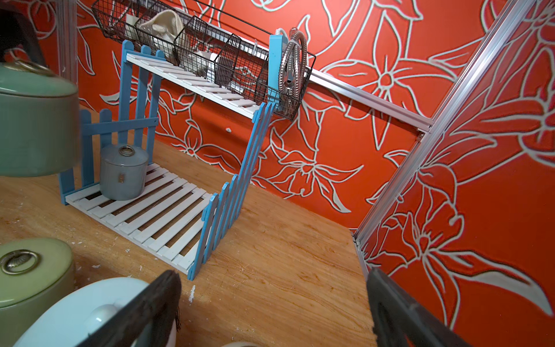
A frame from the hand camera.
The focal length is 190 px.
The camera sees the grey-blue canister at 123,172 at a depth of 38.0 cm.
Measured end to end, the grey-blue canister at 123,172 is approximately 11.0 cm.
